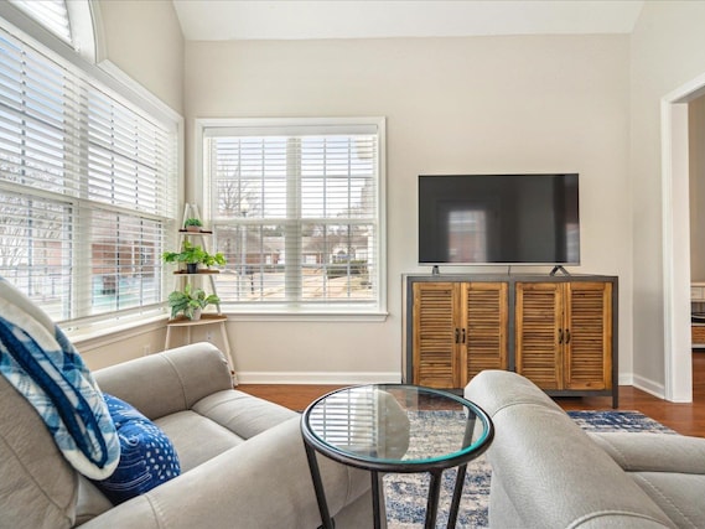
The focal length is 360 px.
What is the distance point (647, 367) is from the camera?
2783mm

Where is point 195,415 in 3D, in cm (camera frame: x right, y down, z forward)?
(-61, 59, 143)

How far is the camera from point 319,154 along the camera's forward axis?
3124 millimetres

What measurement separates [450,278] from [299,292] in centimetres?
133

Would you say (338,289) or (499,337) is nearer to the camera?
(499,337)

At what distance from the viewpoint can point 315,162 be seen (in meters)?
3.13

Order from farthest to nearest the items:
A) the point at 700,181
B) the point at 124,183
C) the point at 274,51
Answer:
1. the point at 700,181
2. the point at 274,51
3. the point at 124,183

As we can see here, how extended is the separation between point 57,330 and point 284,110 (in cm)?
279

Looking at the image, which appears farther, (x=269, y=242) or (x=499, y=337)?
(x=269, y=242)

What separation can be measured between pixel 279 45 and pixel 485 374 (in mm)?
3133

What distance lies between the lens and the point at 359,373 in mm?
3064

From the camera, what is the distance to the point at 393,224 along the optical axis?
9.98ft

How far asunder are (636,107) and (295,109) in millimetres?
2837

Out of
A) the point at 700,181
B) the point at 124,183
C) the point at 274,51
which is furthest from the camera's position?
the point at 700,181

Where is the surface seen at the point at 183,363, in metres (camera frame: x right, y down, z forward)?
(-0.71, 0.42, 1.54)

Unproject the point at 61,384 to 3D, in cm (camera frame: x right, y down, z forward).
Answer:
(-51, 21, 65)

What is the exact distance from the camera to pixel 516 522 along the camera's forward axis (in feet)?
3.09

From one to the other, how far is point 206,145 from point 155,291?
131cm

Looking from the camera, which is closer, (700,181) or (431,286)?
(431,286)

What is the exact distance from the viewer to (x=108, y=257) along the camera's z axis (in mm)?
2372

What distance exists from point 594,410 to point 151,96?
391 centimetres

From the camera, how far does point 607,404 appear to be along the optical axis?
8.43 feet

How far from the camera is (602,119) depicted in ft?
9.56
